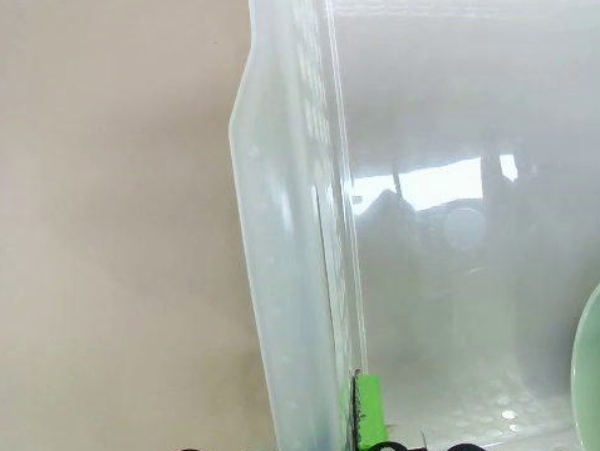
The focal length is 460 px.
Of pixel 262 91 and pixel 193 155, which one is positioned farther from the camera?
pixel 193 155

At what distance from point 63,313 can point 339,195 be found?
0.447 feet

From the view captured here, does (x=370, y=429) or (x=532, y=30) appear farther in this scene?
(x=532, y=30)

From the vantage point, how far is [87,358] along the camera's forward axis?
19.2cm

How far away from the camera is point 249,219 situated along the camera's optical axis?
0.08m

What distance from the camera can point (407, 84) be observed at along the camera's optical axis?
0.501 ft

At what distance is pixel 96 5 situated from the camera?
0.16m

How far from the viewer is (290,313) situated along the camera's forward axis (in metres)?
0.08

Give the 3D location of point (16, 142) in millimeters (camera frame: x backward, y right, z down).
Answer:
(-176, -128, -39)

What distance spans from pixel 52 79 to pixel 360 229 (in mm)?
144

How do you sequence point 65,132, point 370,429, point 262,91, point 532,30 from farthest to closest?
point 65,132
point 532,30
point 370,429
point 262,91

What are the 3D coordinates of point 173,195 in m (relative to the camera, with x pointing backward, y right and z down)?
(-0.172, -0.049, -0.012)

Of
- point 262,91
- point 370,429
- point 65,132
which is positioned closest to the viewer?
point 262,91

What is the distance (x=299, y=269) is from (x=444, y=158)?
0.10m

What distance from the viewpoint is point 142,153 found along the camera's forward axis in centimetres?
17.0

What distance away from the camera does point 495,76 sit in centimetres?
14.8

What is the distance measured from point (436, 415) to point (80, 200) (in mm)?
175

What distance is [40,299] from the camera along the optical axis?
0.621 ft

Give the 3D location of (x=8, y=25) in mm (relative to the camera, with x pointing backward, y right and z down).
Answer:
(-167, -136, -95)

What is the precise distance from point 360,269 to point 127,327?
0.339 feet

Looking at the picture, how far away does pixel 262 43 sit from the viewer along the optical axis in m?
0.08

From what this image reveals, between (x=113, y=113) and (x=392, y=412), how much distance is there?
0.17 metres

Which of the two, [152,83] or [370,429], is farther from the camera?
[152,83]
